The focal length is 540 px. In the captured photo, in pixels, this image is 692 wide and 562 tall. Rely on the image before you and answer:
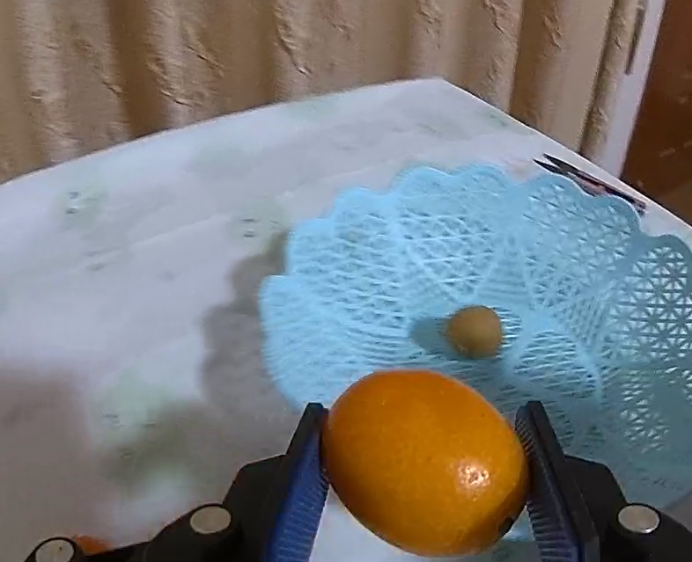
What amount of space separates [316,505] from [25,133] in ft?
1.912

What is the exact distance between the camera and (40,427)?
0.233 metres

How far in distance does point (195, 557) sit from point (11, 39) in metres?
0.571

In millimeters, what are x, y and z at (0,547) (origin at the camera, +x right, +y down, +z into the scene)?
(-159, 116, 184)

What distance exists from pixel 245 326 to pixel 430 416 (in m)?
0.199

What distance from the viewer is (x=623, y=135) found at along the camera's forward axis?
1.366m

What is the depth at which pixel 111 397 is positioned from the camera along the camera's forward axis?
0.249 meters

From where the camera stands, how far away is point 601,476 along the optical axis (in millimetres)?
84

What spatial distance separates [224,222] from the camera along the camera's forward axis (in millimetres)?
353

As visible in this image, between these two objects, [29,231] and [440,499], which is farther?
[29,231]

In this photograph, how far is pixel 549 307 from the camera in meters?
0.284

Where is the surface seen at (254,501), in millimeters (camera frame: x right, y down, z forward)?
(-16, 37, 86)

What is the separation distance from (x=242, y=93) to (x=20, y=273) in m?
0.441

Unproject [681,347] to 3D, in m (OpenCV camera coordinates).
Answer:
(0.162, 0.033, 0.225)

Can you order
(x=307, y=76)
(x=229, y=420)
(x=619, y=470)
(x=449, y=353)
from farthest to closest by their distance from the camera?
(x=307, y=76) → (x=449, y=353) → (x=229, y=420) → (x=619, y=470)

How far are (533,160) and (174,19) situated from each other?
0.394m

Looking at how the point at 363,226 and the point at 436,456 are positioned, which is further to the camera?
the point at 363,226

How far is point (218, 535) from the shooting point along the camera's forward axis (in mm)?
75

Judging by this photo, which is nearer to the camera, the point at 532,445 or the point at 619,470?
the point at 532,445

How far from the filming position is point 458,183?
0.296m

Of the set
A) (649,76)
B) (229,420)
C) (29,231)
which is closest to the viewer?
(229,420)

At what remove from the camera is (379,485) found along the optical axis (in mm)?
95

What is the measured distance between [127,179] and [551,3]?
736 millimetres
